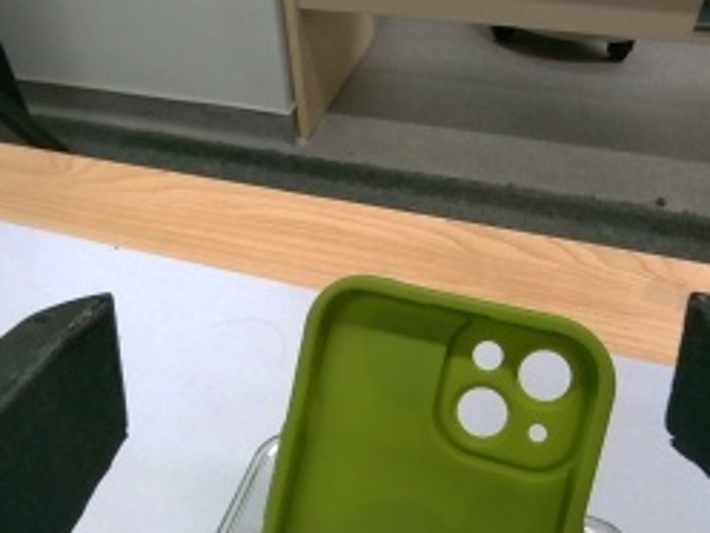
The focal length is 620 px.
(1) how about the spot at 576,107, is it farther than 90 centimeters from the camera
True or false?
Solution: True
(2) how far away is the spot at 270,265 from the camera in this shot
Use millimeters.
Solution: 362 millimeters
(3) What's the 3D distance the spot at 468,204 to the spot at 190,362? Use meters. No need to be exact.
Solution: 1.15 meters
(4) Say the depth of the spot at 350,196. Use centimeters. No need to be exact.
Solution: 141 centimeters
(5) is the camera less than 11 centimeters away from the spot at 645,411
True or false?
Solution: False
